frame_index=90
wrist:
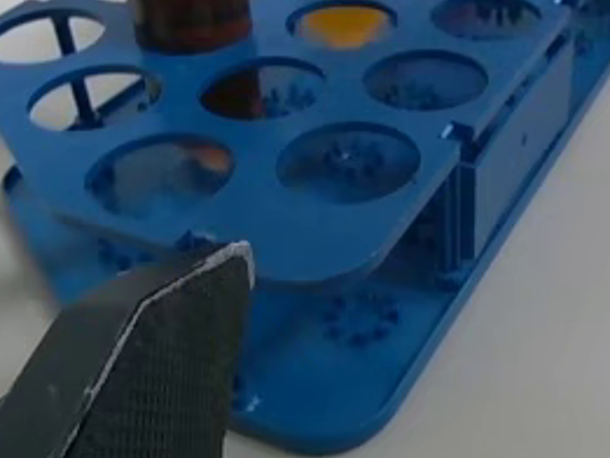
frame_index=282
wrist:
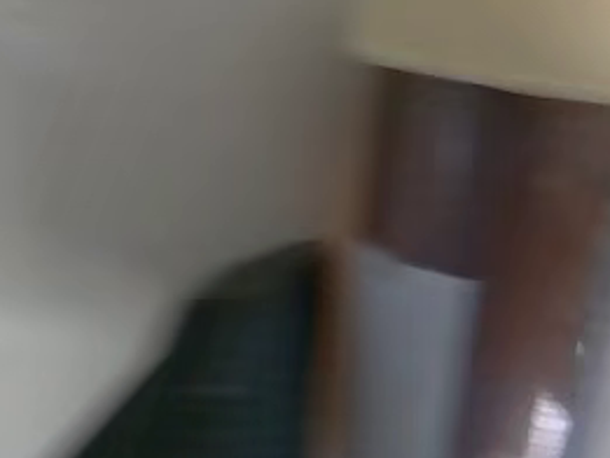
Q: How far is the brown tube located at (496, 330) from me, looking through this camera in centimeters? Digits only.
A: 8.6
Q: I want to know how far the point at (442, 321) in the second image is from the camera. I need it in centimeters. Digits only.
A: 8.6
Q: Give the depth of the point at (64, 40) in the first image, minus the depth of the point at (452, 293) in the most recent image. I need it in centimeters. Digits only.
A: 17.2
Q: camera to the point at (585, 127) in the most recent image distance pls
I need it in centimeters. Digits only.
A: 8.1
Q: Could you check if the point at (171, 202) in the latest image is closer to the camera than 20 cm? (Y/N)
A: Y
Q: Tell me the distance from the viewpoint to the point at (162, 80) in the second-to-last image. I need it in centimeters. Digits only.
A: 21.5
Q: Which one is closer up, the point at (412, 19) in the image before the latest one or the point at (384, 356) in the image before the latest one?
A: point at (384, 356) in the image before the latest one
